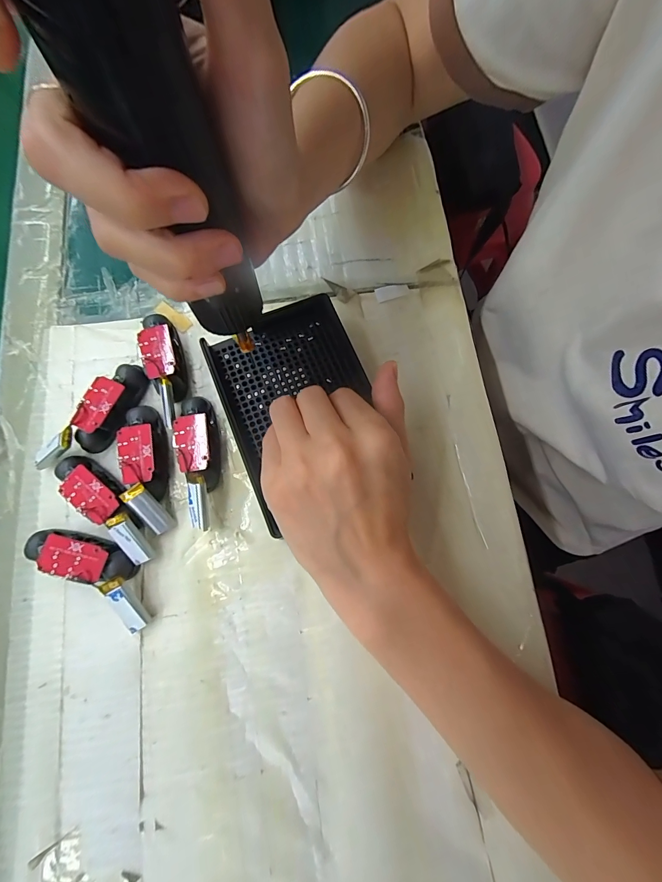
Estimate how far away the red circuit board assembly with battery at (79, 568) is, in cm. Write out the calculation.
Edge pixels: (30, 537), (150, 618)
Physical size: about 8.7 cm
Size in the image = sqrt((150 - 30)^2 + (618 - 537)^2) = 145 px
Focal length: about 360 px
Depth = focal length * physical size / size in the image = 360 * 8.7 / 145 = 21.6 cm
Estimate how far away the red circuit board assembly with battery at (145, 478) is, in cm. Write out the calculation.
Edge pixels: (143, 406), (155, 534)
Physical size: about 8.1 cm
Size in the image = sqrt((155 - 143)^2 + (534 - 406)^2) = 129 px
Depth = focal length * physical size / size in the image = 360 * 8.1 / 129 = 22.6 cm
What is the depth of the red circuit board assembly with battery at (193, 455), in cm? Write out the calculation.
Edge pixels: (184, 402), (208, 528)
Physical size: about 8.2 cm
Size in the image = sqrt((208 - 184)^2 + (528 - 402)^2) = 128 px
Depth = focal length * physical size / size in the image = 360 * 8.2 / 128 = 23.1 cm
